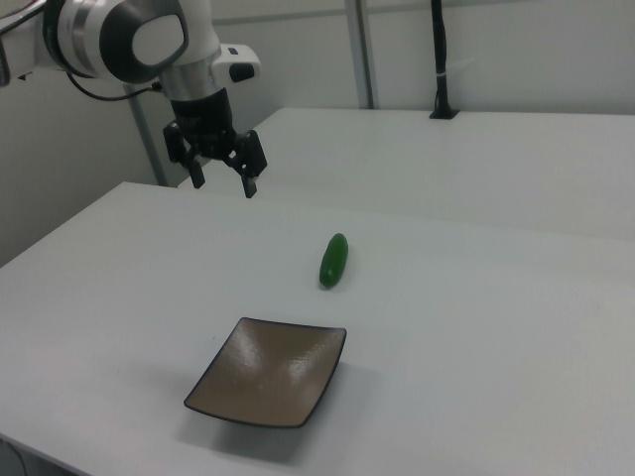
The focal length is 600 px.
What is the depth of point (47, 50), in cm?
68.2
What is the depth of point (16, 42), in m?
0.654
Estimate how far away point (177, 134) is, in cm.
86.2
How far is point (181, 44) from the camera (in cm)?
68.3
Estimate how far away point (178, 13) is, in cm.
66.8
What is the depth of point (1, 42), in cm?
63.8
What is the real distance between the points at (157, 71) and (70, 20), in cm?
10.2
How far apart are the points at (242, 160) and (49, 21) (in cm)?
29.9
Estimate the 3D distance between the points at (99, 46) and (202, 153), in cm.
24.8
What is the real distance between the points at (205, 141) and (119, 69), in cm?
20.4
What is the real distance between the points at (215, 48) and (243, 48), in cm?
5.9
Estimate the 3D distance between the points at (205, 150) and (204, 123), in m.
0.066
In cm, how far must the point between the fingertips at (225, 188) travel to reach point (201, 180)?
4.4
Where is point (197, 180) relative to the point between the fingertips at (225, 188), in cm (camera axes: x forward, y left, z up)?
0.7, 4.3, 1.3
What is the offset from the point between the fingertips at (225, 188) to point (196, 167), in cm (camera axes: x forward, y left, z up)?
-0.1, 4.3, 3.3
